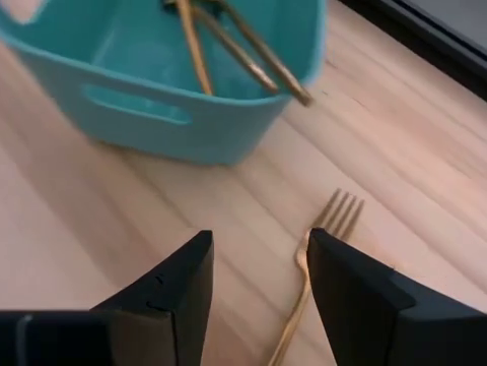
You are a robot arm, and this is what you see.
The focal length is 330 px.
1. I'm trying to figure out the layout here. Is the gold fork at (335, 222) on the left or the right of the teal bin at (100, 49) in the photo?
right
2. Looking at the picture, is the teal bin at (100, 49) down or up from the gold fork at (335, 222)? Just say which.
up
